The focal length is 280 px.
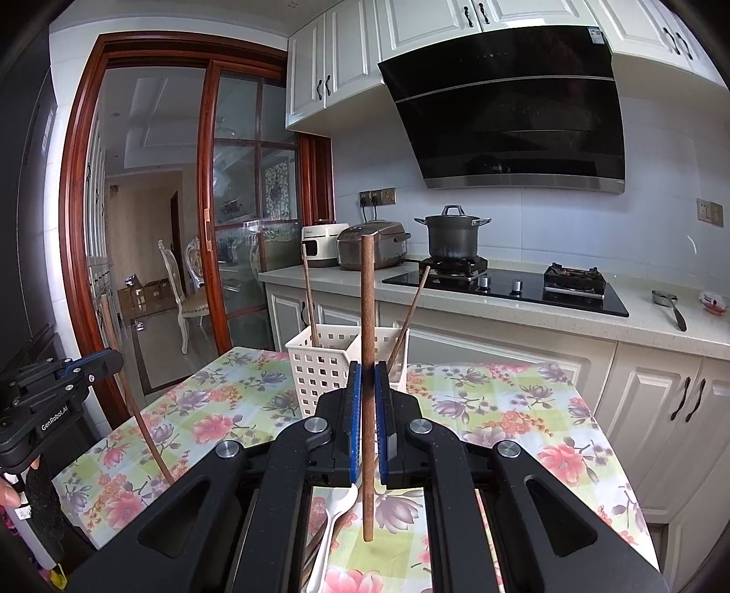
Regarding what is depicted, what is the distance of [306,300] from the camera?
48.04 inches

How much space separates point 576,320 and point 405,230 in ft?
3.52

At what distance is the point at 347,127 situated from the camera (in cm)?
147.1

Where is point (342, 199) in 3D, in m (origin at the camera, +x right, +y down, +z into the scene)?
(-0.157, -0.653, 1.722)

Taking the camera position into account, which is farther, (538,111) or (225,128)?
(225,128)

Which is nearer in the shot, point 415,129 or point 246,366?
point 246,366

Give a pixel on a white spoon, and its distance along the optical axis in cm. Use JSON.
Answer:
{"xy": [339, 501], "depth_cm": 24.3}

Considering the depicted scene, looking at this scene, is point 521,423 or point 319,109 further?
point 319,109

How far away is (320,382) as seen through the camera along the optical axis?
1.166 ft

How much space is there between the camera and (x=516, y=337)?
656mm

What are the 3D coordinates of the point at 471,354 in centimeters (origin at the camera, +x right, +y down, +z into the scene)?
(30.0, 15.2, 75.7)

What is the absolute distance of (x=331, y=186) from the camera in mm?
1737

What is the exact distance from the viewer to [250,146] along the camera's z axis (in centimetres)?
138.8

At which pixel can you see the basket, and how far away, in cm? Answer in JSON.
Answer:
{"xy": [320, 365], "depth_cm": 34.7}

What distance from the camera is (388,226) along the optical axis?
1.25 m

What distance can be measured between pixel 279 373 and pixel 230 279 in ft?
3.61

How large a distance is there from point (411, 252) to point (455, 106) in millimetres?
794

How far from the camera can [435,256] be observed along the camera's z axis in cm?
100.9

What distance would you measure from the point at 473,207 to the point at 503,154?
324 mm
